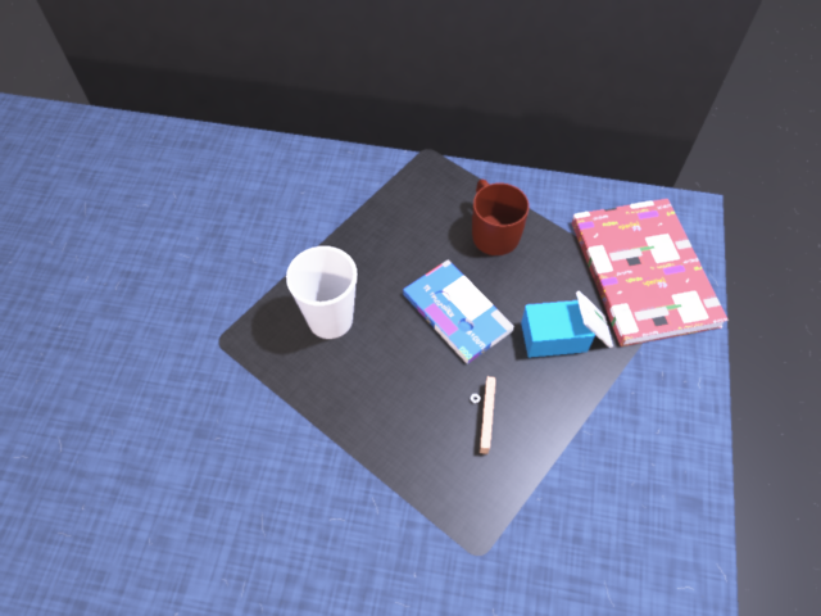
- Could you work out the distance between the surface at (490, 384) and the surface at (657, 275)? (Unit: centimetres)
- 27.3 centimeters
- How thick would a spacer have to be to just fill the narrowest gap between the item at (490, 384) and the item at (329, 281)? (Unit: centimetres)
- 18.3 centimeters
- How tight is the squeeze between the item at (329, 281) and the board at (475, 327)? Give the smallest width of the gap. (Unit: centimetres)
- 7.1 centimeters
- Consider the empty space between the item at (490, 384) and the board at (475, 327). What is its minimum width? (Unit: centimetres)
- 3.4 centimeters
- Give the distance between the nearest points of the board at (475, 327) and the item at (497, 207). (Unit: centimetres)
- 4.9 centimeters
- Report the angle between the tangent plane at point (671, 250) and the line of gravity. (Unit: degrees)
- 90 deg
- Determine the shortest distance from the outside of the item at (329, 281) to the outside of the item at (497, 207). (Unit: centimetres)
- 18.4 centimeters
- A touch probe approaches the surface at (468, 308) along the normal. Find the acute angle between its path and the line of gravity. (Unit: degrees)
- 0 deg
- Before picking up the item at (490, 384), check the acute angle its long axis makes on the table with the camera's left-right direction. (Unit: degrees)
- 82 deg
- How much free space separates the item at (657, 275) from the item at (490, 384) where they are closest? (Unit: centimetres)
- 17.0 centimeters
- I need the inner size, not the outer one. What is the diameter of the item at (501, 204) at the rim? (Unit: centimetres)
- 6.8 centimeters
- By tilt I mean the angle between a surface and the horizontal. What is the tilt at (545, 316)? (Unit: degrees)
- 0 deg
